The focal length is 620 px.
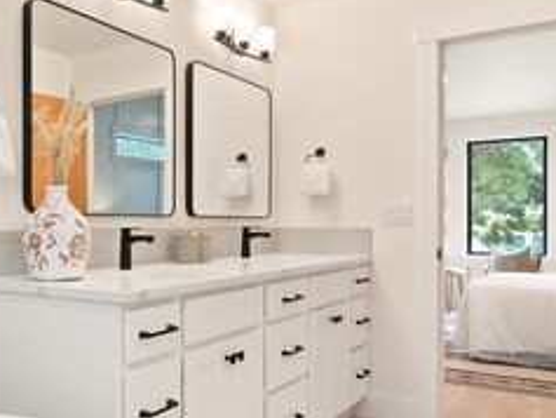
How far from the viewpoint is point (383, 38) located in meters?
3.69

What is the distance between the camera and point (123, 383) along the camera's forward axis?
63.8 inches

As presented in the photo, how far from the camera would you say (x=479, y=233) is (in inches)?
327

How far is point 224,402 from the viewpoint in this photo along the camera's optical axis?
2135mm

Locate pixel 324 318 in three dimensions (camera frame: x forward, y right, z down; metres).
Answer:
(3.00, 0.18, 0.50)

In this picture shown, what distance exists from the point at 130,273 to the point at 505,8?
239cm

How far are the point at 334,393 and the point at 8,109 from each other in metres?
2.03

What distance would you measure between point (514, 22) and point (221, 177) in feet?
5.29

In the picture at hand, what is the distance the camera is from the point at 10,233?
1.90 meters

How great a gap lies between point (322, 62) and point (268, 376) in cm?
206

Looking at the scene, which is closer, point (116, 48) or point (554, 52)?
point (116, 48)

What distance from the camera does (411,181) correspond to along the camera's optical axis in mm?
3588

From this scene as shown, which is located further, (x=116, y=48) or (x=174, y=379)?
(x=116, y=48)

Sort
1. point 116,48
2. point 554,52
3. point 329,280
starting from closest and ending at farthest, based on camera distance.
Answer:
point 116,48 → point 329,280 → point 554,52

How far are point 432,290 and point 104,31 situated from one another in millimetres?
2182

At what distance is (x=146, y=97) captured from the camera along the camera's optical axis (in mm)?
2650

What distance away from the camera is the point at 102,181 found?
7.76 ft

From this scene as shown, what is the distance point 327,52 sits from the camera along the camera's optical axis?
381 centimetres

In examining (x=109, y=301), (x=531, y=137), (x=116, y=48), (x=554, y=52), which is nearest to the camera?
(x=109, y=301)

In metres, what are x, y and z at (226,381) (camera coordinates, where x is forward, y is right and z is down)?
(2.15, -0.19, 0.59)

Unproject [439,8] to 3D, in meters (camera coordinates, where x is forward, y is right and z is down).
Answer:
(3.61, 0.79, -1.06)

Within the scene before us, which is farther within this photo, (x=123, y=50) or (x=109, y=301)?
(x=123, y=50)

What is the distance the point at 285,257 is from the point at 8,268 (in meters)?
1.74
